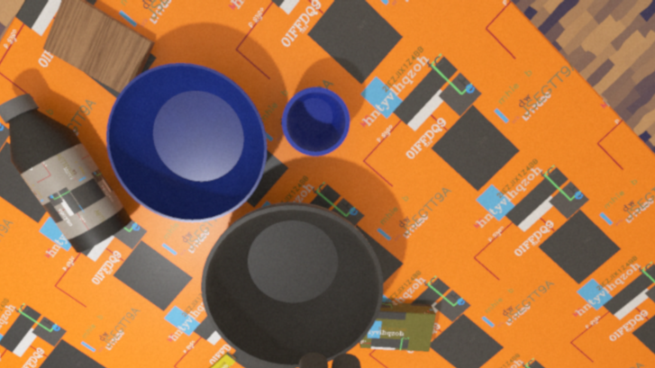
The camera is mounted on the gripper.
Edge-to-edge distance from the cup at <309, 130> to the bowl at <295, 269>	0.041m
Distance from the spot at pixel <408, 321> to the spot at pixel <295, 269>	0.126m
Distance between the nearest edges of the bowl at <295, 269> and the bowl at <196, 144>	0.008m
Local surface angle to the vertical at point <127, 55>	90 degrees
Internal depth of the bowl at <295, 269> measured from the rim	0.062m
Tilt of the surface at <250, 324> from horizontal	62 degrees
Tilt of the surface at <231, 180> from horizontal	52 degrees
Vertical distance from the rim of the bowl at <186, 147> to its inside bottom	0.048m
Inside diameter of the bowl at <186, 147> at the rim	0.129m
